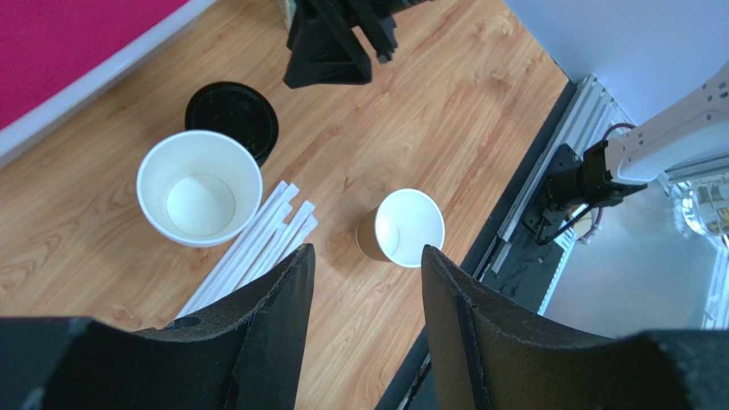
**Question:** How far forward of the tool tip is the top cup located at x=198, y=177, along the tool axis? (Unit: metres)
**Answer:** About 0.169 metres along the axis.

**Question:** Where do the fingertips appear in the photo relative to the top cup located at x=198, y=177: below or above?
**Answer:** In the photo, the fingertips are below the top cup located at x=198, y=177.

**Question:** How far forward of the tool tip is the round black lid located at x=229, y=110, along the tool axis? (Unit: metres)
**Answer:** About 0.246 metres along the axis.

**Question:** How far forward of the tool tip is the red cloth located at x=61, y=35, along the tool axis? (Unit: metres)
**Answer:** About 0.231 metres along the axis.

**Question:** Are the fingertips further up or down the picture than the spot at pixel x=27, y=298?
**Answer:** In the picture, the fingertips appear further up.

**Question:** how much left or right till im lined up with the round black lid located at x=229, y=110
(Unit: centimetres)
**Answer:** Roughly 14.9 centimetres left for the round black lid located at x=229, y=110.

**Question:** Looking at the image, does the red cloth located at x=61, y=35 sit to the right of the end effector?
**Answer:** No

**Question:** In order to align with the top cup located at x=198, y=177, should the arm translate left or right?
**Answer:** Pretty sure it's left.

